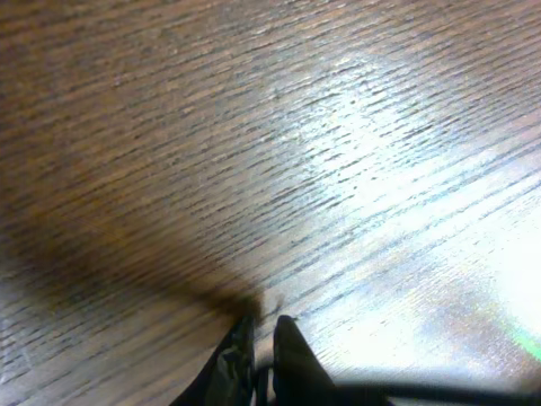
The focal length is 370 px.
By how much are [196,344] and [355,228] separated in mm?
51

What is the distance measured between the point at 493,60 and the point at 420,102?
1.05 inches

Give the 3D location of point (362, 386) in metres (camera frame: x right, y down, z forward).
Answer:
(0.037, 0.074, 0.147)

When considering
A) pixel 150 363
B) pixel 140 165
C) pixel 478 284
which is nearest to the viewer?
pixel 140 165

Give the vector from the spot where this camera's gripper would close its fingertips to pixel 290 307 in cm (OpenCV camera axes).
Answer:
(0.7, -0.5, 0.7)

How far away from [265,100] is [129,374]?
0.226 feet

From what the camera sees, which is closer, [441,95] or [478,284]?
[441,95]

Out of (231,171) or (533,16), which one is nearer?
(231,171)

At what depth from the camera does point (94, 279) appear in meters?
0.07

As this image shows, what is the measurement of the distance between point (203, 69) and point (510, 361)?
28.3 cm

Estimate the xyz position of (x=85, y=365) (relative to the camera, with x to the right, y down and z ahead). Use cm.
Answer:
(-3.9, 3.5, 7.7)

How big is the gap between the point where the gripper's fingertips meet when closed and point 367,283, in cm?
3.9

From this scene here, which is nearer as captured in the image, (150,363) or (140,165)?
(140,165)

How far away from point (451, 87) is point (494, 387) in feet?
0.83

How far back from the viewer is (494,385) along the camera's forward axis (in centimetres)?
25.2

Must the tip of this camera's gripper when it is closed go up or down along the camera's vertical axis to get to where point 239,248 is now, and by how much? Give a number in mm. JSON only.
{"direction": "up", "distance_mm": 24}

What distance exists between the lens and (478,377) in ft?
0.74

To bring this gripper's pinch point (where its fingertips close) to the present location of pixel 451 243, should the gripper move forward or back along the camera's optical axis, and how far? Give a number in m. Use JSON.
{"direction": "forward", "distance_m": 0.035}

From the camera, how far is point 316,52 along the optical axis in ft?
0.23

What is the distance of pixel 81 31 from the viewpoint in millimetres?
51

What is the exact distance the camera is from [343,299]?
113 millimetres

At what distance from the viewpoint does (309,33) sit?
68 mm

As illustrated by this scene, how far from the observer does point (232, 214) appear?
7.8 centimetres

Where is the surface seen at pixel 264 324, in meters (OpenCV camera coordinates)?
(-0.002, 0.033, 0.100)

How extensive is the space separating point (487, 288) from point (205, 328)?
0.453 ft

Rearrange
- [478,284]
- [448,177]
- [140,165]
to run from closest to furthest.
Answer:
[140,165] → [448,177] → [478,284]

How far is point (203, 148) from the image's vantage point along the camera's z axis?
68 mm
